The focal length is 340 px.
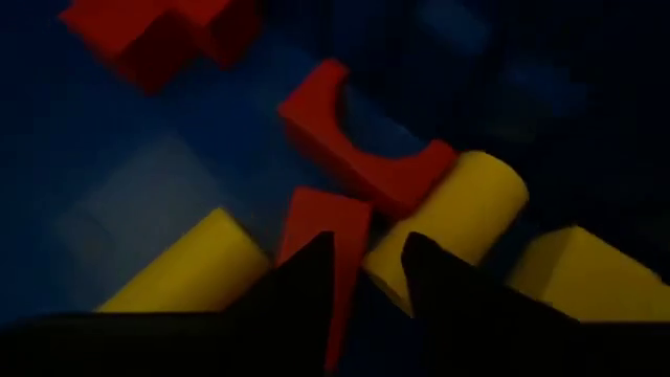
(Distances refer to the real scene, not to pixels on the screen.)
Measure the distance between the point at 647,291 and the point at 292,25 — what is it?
157 millimetres

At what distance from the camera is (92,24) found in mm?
127

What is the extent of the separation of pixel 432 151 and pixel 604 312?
6.6cm

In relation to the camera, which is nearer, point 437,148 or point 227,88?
point 437,148

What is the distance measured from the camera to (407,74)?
0.402ft

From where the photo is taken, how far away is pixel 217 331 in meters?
0.034

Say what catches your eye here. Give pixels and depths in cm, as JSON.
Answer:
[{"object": "red wedge", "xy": [333, 222], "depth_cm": 11.1}]

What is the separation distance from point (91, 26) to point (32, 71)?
4.9cm

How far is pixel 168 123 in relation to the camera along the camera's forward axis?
149 mm

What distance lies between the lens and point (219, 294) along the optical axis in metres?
0.100

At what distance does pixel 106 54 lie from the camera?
0.133 metres

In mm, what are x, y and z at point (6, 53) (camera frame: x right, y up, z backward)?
(-148, 61, -150)

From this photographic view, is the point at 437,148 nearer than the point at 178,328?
No

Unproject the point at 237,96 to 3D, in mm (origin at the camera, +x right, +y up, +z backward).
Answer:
(-46, 42, -151)

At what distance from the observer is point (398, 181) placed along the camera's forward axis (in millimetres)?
109

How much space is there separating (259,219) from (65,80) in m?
0.109

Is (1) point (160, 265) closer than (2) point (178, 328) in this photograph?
No

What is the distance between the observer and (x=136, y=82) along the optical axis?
0.470 ft
